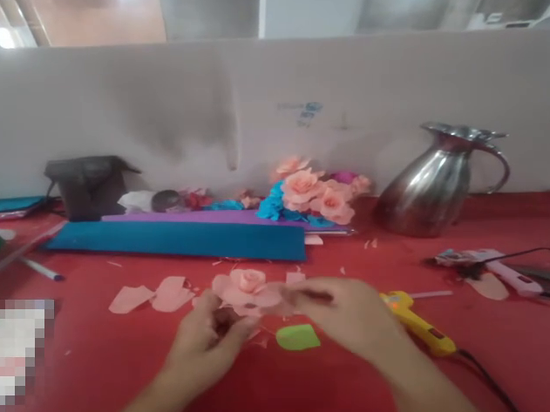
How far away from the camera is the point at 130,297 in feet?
1.235

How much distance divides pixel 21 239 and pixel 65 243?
0.370ft

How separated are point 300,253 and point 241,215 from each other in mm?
168

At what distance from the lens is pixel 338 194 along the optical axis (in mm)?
499

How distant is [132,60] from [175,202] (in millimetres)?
365

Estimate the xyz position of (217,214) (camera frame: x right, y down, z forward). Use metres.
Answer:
(-0.126, 0.025, 0.585)

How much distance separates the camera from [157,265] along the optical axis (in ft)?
1.472

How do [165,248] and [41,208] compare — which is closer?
[165,248]

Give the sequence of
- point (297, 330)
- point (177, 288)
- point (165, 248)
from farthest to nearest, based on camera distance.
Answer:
point (165, 248)
point (177, 288)
point (297, 330)

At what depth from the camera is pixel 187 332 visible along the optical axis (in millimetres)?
232

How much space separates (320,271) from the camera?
465mm

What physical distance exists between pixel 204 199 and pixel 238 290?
422 millimetres

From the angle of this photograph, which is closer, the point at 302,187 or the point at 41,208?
the point at 302,187

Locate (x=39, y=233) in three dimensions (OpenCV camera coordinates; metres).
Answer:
(-0.507, 0.079, 0.517)

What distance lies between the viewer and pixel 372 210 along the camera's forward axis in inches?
24.57

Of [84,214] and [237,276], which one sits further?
[84,214]

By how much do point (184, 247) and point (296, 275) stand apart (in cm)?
21.1

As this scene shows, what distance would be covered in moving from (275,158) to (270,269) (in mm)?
316

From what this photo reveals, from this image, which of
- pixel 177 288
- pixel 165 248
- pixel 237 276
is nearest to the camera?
pixel 237 276

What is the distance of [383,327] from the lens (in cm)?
22.4

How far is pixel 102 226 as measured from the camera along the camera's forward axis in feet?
1.661

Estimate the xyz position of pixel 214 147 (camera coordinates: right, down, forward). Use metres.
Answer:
(-0.128, -0.162, 0.574)

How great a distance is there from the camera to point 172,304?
375mm
